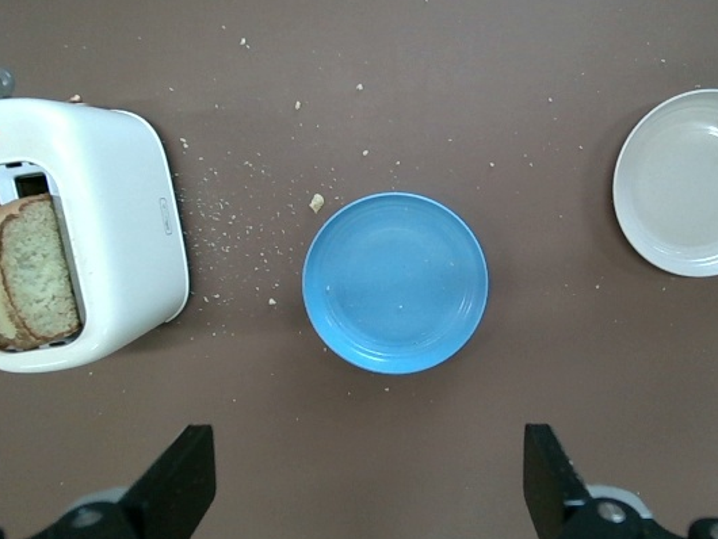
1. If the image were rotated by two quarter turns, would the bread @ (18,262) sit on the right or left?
right
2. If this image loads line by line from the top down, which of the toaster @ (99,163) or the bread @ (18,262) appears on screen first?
the toaster
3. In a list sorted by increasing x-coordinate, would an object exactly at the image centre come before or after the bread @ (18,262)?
after
